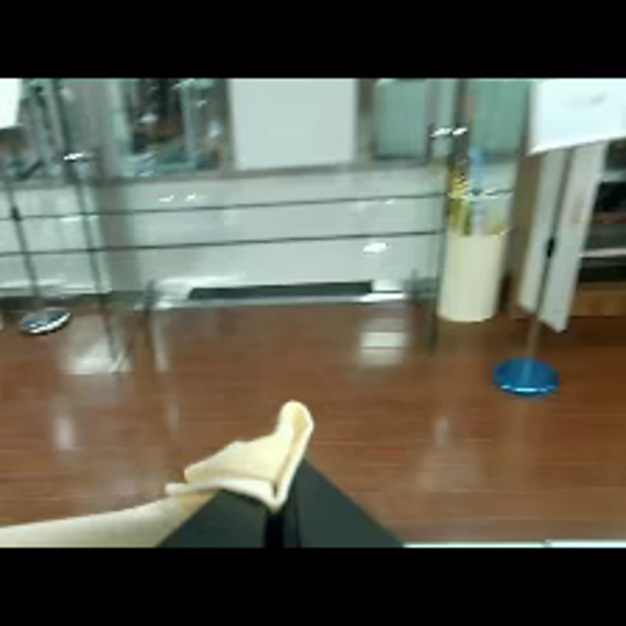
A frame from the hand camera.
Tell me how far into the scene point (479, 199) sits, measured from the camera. approximately 1319 millimetres
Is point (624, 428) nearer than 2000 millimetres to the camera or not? yep
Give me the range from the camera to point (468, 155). approximately 1308 millimetres
